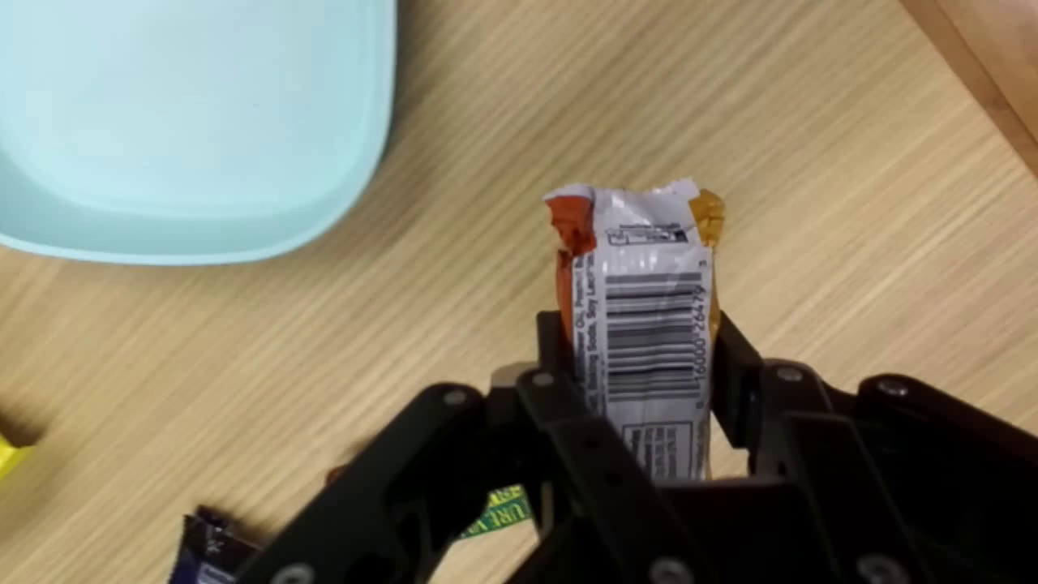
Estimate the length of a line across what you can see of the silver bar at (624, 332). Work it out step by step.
Real span ≈ 3.6 cm
Edges: (566, 336), (716, 328)
Apparent span = √((716 − 566)² + (336 − 328)²) = 150 px
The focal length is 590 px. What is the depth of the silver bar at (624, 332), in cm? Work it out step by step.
Depth = focal length × real span ÷ apparent span = 590 × 3.6 ÷ 150 = 14.2 cm
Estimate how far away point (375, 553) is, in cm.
8.2
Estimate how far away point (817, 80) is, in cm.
23.0
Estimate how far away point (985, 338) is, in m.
0.248
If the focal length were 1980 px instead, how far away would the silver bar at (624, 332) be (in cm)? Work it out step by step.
Depth = focal length × real span ÷ apparent span = 1980 × 3.6 ÷ 150 = 47.5 cm
